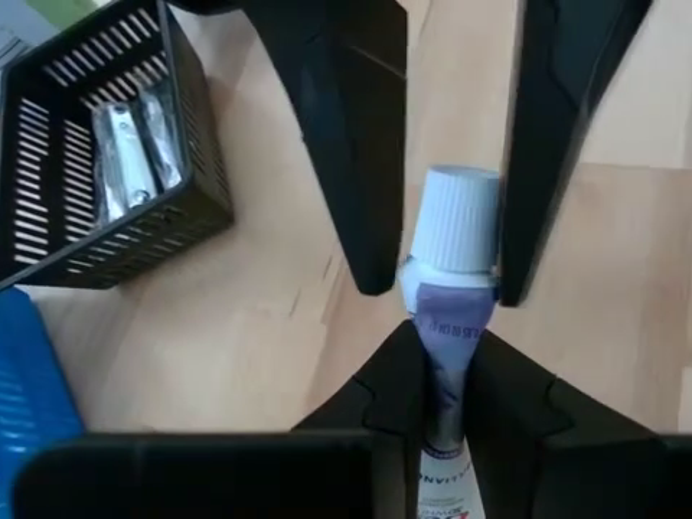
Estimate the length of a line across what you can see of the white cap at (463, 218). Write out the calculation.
Physical size ~ 1.5 cm
Opposite edges: (418, 217), (496, 220)
Size in pixels = sqrt((496 - 418)**2 + (220 - 217)**2) = 78 px
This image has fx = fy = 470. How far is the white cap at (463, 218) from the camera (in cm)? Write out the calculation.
Distance = focal length * physical size / size in pixels = 470 * 1.5 / 78 = 9.0 cm
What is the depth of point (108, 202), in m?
0.265
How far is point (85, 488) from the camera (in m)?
0.035
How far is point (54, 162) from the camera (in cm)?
26.7
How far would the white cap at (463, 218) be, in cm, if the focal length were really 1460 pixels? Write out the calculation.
Distance = focal length * physical size / size in pixels = 1460 * 1.5 / 78 = 28.1 cm
